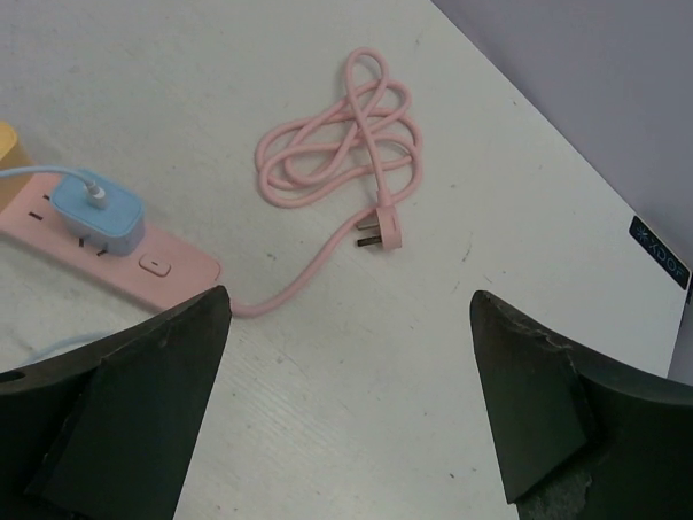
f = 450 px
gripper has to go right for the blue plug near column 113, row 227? No.
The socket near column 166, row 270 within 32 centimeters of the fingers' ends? Yes.
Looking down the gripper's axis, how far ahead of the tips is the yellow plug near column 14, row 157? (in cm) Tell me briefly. About 10.4 centimeters.
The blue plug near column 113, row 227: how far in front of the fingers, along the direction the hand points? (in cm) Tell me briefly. About 7.8 centimeters along the axis.
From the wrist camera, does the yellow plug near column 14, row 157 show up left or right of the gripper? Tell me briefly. Pretty sure it's left.
